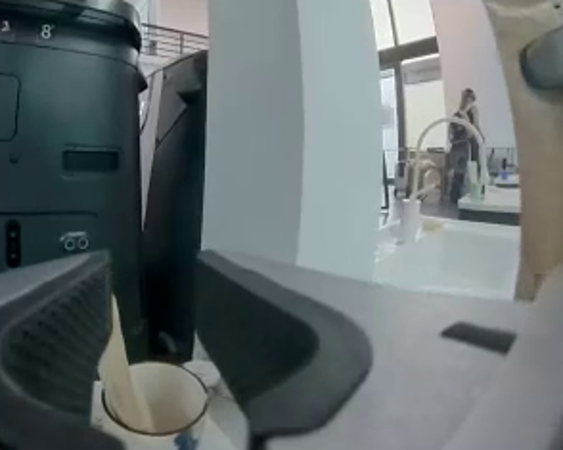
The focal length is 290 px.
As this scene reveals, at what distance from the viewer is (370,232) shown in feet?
1.68

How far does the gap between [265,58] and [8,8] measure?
45.3 cm

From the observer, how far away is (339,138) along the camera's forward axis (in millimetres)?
407

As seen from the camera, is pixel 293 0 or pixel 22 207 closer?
pixel 293 0

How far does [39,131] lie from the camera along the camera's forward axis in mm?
355

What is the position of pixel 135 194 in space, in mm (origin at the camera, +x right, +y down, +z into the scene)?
(-299, -51, 559)

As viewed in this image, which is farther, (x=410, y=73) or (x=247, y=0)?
(x=410, y=73)

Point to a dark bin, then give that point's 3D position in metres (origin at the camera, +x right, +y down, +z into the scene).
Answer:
(16, 138), at (-0.428, -0.113, 0.329)

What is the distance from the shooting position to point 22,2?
0.776 feet

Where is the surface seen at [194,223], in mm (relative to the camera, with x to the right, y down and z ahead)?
(-235, 2, 803)

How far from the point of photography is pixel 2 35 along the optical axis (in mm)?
251

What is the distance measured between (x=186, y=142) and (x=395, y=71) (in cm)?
574.2

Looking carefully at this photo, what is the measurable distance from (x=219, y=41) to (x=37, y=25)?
1.139 feet

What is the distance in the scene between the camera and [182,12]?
16.470 ft

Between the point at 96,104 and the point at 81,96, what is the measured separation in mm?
35

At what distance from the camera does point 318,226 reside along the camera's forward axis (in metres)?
0.41

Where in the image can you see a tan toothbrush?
(117, 349)

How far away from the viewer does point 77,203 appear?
0.45m

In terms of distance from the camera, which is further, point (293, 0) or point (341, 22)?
point (341, 22)

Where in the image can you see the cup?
(157, 403)
